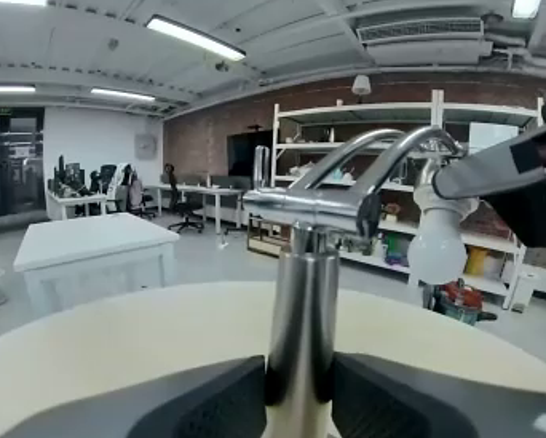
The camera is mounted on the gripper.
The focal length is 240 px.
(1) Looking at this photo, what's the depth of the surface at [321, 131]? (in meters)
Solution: About 3.449 meters.
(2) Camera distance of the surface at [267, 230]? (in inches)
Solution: About 145.8 inches.
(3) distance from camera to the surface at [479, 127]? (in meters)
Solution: About 1.767 meters.
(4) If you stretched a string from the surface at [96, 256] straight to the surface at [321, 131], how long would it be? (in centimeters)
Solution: About 332.2 centimeters.
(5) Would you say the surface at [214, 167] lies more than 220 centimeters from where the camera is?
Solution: Yep.
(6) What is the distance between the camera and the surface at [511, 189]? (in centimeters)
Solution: About 12.2 centimeters.
